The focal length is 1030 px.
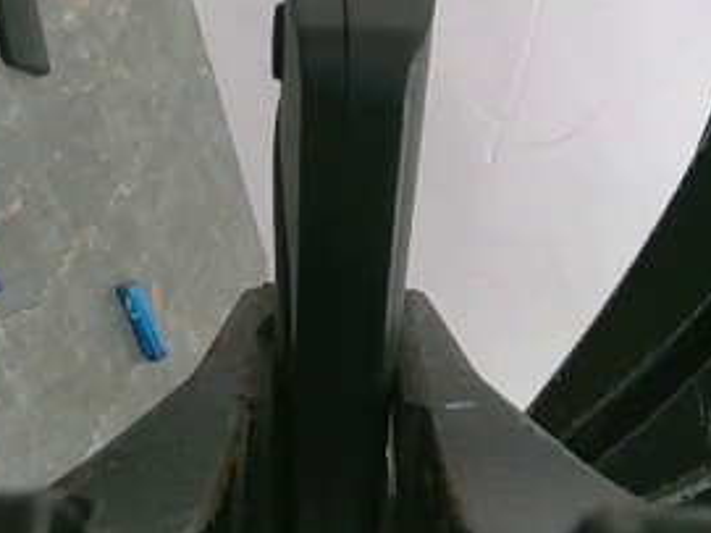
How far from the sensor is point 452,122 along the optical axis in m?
0.807

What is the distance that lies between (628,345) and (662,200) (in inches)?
25.87

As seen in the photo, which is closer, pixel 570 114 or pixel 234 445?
pixel 234 445

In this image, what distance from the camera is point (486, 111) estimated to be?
0.803 m

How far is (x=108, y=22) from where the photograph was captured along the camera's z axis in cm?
58.3

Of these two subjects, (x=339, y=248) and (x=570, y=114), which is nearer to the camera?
(x=339, y=248)

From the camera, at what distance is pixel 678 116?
0.791 metres

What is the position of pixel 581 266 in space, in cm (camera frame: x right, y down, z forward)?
(18.0, -0.1, 82.2)

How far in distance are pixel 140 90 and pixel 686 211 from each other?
475 mm

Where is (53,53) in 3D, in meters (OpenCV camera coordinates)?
(-0.148, -0.104, 0.497)

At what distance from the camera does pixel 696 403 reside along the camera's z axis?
17.0 centimetres

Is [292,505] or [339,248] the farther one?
[292,505]

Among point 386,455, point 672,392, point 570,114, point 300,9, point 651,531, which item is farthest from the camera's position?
point 570,114

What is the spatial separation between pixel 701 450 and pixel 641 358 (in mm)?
20

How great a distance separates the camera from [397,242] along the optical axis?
0.096 m

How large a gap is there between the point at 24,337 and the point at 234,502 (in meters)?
0.353

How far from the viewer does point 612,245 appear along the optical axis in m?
0.817

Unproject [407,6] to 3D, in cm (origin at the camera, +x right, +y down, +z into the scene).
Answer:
(0.4, -2.2, 8.5)

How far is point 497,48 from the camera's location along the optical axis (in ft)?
2.598

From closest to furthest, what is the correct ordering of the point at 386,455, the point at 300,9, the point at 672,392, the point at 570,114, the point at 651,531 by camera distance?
1. the point at 651,531
2. the point at 300,9
3. the point at 386,455
4. the point at 672,392
5. the point at 570,114

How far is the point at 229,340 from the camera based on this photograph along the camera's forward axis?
0.406ft

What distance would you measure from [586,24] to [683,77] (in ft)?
0.279

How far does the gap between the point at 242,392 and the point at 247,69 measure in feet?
2.379
